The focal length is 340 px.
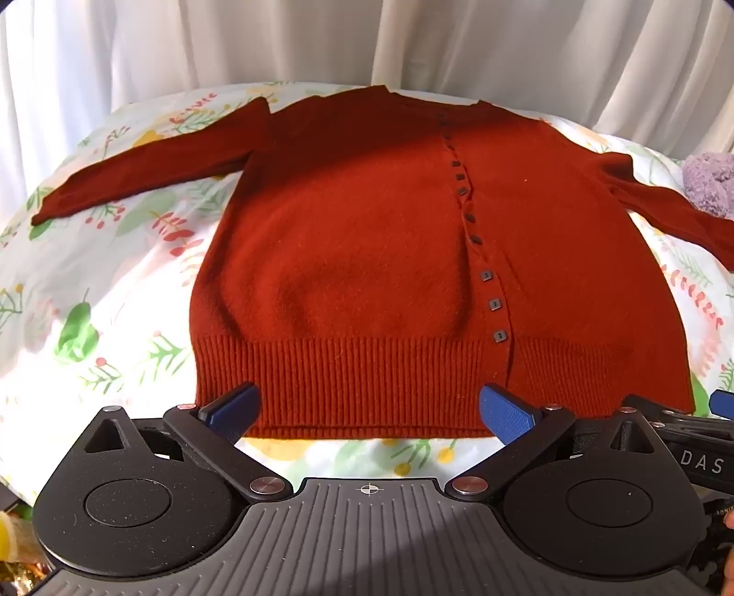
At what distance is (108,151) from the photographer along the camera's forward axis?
0.410m

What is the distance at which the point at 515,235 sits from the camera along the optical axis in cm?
31.1

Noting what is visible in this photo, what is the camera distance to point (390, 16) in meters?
0.415

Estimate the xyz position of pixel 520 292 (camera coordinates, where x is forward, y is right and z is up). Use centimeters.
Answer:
(26.8, 12.4, 0.8)

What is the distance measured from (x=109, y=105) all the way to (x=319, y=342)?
2.546 ft

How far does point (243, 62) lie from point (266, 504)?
70.8 cm

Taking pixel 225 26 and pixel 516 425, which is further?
pixel 225 26

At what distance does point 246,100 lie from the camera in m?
0.472

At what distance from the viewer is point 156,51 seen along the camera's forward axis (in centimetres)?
44.7

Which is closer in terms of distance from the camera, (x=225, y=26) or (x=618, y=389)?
(x=618, y=389)

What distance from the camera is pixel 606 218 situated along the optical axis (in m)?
0.346

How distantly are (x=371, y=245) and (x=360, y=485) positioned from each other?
0.247 m

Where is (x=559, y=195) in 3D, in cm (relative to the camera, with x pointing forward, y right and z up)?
(36.3, 23.2, 13.0)

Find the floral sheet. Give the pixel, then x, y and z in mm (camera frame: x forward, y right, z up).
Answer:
(115, 294), at (257, -237, 7)

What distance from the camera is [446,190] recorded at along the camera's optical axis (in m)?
0.343

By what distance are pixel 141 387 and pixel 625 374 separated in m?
0.386

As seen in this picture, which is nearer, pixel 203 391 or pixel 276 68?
pixel 203 391

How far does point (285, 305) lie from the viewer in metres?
0.253
